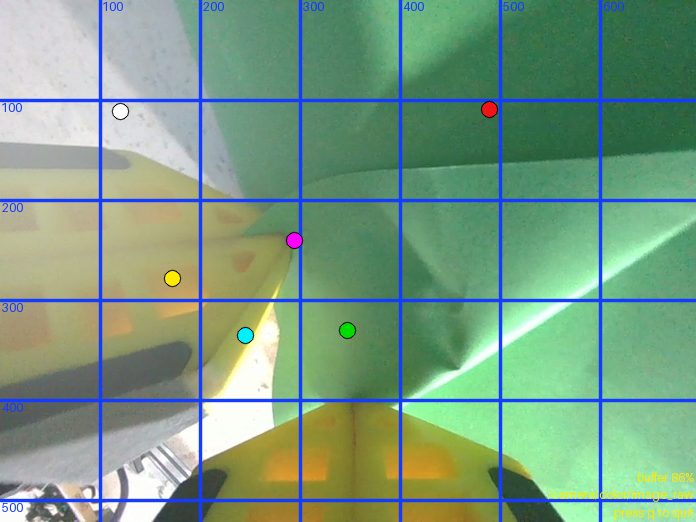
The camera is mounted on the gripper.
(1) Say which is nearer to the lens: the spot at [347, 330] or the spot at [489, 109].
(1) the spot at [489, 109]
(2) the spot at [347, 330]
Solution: (1) the spot at [489, 109]
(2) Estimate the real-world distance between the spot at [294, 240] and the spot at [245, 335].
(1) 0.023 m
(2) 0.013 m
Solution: (1) 0.023 m
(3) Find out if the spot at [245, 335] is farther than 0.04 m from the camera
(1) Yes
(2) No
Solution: (1) Yes
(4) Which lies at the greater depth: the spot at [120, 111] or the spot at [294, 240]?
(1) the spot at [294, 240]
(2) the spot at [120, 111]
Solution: (2) the spot at [120, 111]
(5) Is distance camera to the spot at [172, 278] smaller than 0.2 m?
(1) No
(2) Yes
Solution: (2) Yes
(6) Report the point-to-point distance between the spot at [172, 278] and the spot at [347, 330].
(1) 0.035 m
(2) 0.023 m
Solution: (1) 0.035 m
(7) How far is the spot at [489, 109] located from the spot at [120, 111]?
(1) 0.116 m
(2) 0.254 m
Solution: (1) 0.116 m
